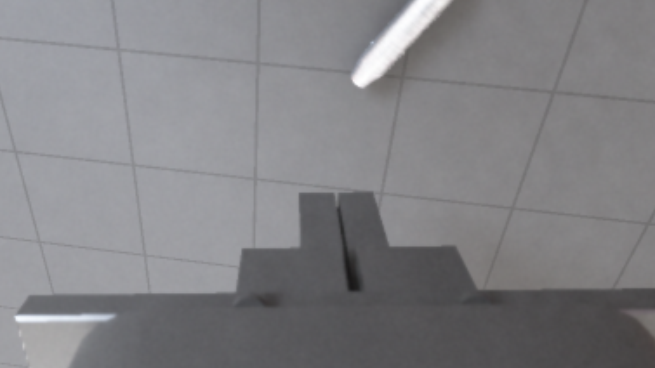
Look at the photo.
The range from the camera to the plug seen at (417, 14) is 0.148 m.
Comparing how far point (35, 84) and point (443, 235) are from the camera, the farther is point (443, 235).
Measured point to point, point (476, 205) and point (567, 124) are 0.041 m apart.
